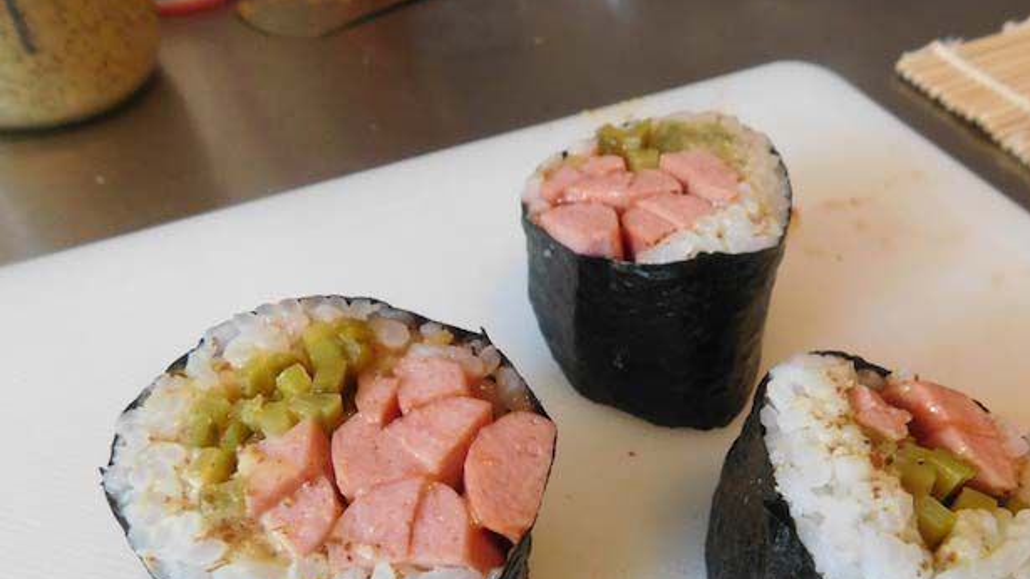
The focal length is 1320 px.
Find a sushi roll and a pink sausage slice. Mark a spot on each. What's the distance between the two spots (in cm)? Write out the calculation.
Sushi roll: pixel (344, 507), depth ~ 14.9 cm
Pink sausage slice: pixel (957, 430), depth ~ 15.2 cm
Offset in the image plane ~ 7.1 cm
Depth offset = 15.2 - 14.9 = 0.3 cm
Distance = sqrt(offset in the image plane**2 + depth offset**2) = sqrt(7.1**2 + 0.3**2) = 7.1 cm
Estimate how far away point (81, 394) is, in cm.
19.3
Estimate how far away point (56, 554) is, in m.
0.18
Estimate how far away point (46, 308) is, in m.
0.20
